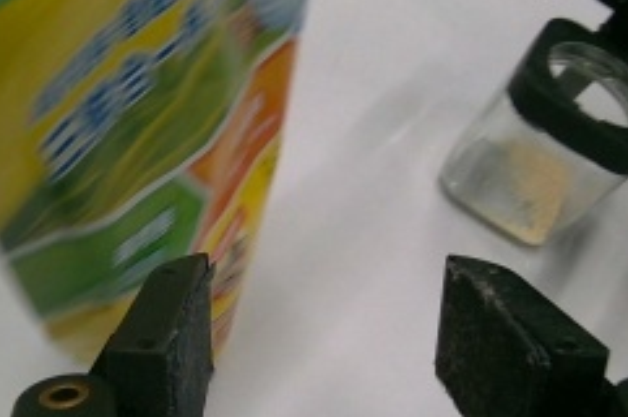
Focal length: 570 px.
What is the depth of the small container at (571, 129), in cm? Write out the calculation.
Real span ≈ 6.8 cm
Edge pixels: (498, 94), (616, 184)
Span in pixels = √((616 - 498)² + (184 - 94)²) = 148 px
Depth = focal length × real span / span in pixels = 570 × 6.8 / 148 = 26.2 cm
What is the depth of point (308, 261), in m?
0.27
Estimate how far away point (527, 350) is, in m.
0.07
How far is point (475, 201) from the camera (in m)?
0.31
